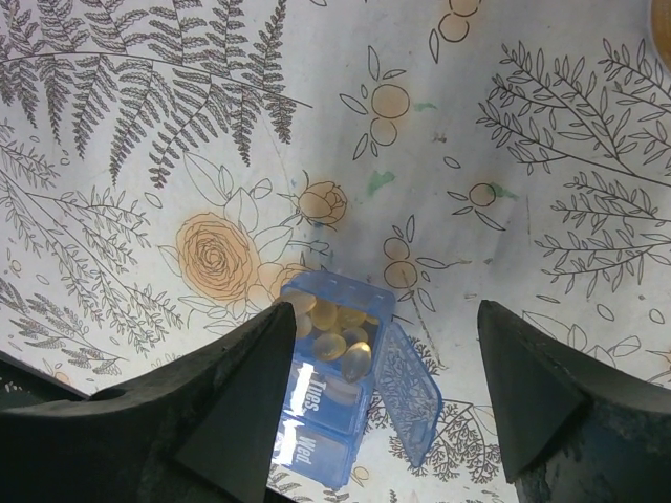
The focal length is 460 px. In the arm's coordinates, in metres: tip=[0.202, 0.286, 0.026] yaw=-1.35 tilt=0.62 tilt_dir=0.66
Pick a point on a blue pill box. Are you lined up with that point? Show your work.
Blue pill box: pixel (323, 419)
Spot straight below the gripper: (403, 287)
Gap right in the picture ~ -0.025 m
Gap up in the picture ~ -0.047 m
Picture right, in the arm's axes = (cos(yaw), sin(yaw)) = (cos(-1.35), sin(-1.35)) = (0.219, -0.976)
Picture up, in the arm's axes = (-sin(yaw), cos(yaw)) = (0.976, 0.219)
Move = gap right * picture right + gap up * picture up = -0.025 * (0.219, -0.976) + (-0.047) * (0.976, 0.219) = (-0.051, 0.014) m
Goal = tip + move = (0.202, 0.286) + (-0.051, 0.014) = (0.151, 0.300) m
Distance to move = sqrt((-0.051)**2 + 0.014**2) = 0.053 m
Lined up (within 0.02 m)? 0.053 >= 0.02, so no
